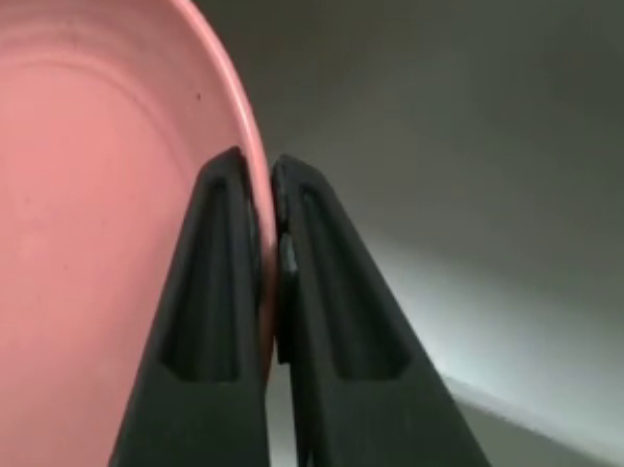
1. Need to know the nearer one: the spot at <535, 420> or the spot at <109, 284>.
The spot at <109, 284>.
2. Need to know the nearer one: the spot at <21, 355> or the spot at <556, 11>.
The spot at <21, 355>.
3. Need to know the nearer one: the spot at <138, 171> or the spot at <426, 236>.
The spot at <138, 171>.
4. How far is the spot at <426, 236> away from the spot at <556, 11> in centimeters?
Around 26.5 centimetres.
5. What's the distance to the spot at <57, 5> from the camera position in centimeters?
Around 14.6 centimetres.
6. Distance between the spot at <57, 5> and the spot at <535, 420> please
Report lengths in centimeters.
Around 31.3 centimetres.
